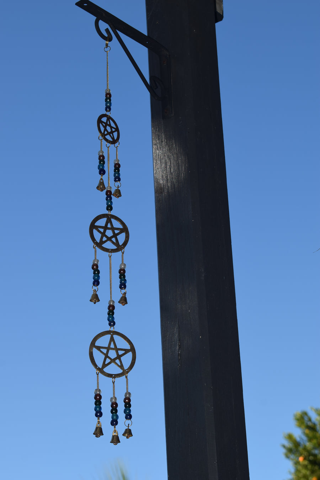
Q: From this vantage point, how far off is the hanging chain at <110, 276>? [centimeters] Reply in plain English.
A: The hanging chain at <110, 276> is at a depth of 121.5 centimeters.
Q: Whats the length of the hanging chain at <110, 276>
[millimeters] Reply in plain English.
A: The object referred to as the hanging chain at <110, 276> is roughly 60 millimeters long.
